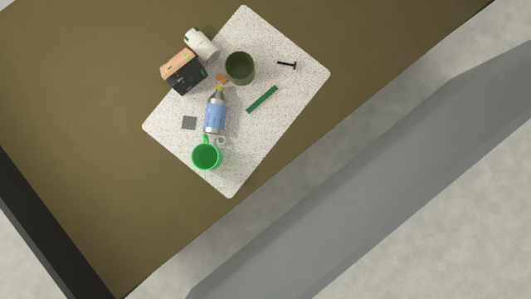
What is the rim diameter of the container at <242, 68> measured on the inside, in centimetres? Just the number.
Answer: 9.6
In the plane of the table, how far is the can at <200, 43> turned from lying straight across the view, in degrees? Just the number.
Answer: 46
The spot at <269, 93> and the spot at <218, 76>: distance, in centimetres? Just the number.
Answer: 18.9
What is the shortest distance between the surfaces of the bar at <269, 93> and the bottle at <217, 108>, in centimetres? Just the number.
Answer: 6.4
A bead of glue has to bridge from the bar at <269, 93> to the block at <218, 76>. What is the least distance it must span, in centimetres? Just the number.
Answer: 12.2
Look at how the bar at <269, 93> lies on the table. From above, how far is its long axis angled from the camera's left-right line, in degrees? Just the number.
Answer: 41
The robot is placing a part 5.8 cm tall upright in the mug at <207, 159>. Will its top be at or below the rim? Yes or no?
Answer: yes
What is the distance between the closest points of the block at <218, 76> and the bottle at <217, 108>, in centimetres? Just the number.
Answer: 1.7
